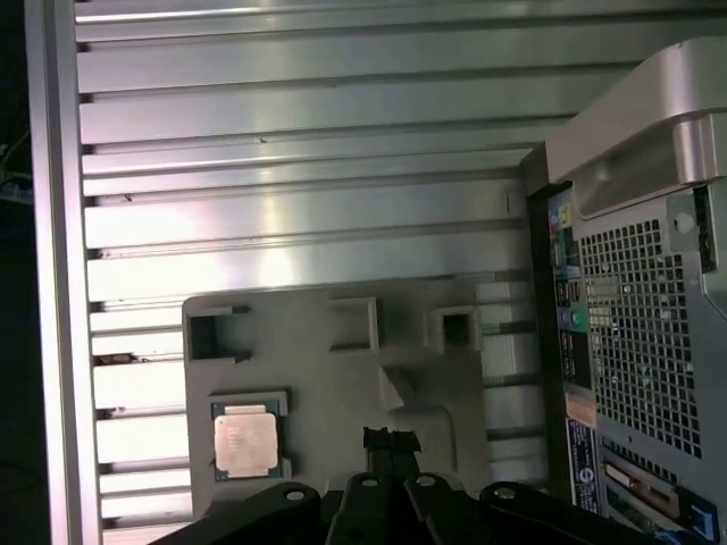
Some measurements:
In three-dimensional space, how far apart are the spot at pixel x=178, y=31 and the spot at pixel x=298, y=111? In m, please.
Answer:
0.111 m.
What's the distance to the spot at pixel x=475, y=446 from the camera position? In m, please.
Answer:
0.332 m.
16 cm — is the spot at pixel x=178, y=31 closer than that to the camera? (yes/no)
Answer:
No.
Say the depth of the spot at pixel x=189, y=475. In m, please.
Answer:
0.329 m.
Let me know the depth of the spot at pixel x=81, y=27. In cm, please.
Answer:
34.0 cm.
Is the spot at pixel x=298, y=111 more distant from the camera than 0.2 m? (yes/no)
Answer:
Yes.
